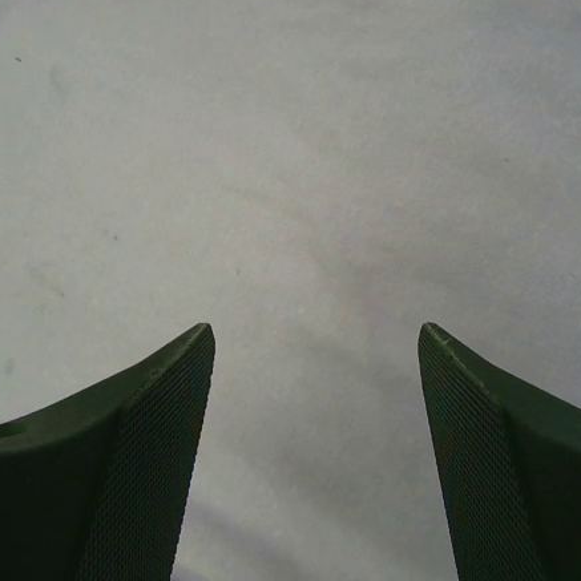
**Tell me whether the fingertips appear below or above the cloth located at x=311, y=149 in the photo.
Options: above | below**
below

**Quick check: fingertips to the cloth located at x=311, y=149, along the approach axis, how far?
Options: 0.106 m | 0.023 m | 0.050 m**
0.106 m

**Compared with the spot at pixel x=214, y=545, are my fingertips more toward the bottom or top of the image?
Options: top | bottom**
top

